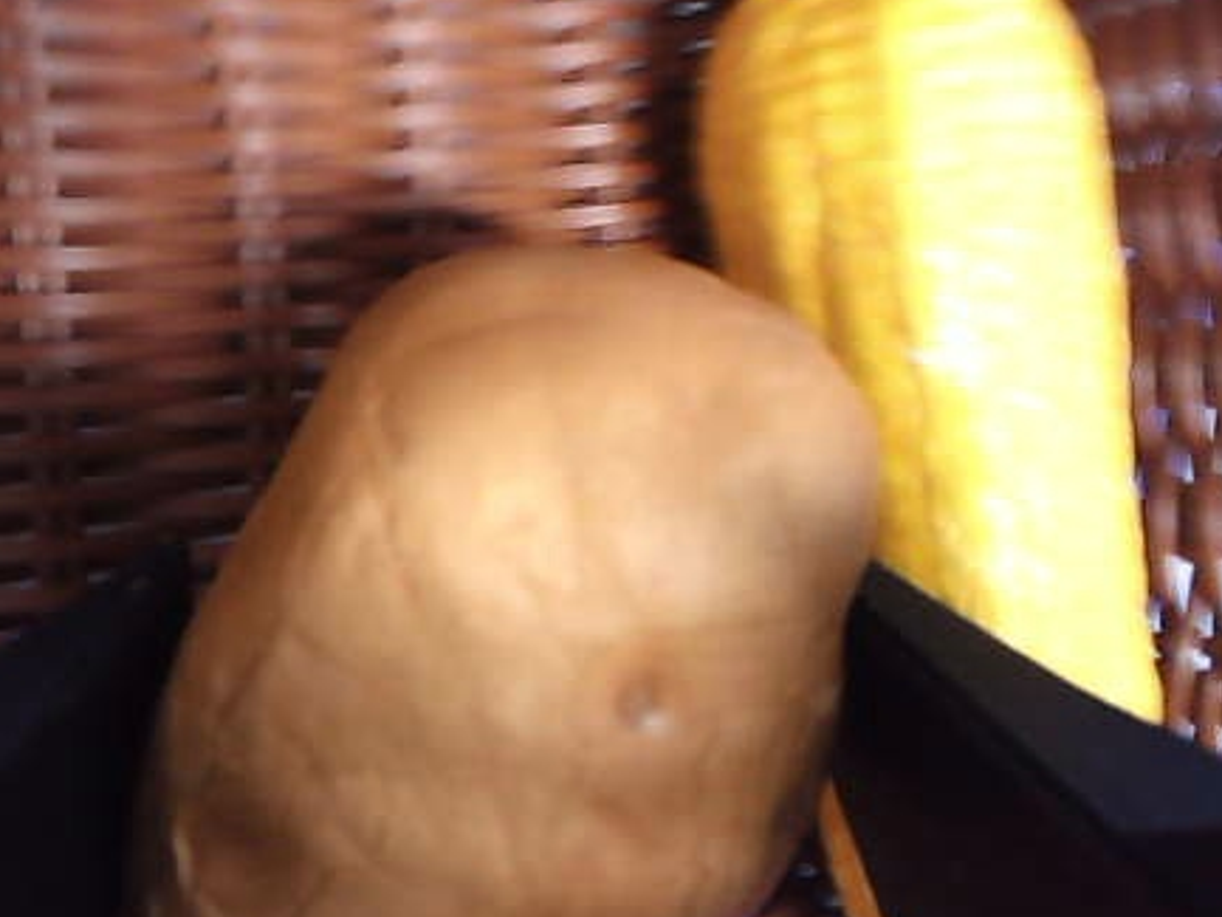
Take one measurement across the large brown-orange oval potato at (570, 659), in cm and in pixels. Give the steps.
Actual size ~ 5.1 cm
Endpoints: (213, 582), (831, 716)
Size in the image = sqrt((831 - 213)**2 + (716 - 582)**2) = 632 px
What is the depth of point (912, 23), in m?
0.15
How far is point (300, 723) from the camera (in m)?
0.09
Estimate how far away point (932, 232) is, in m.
0.15
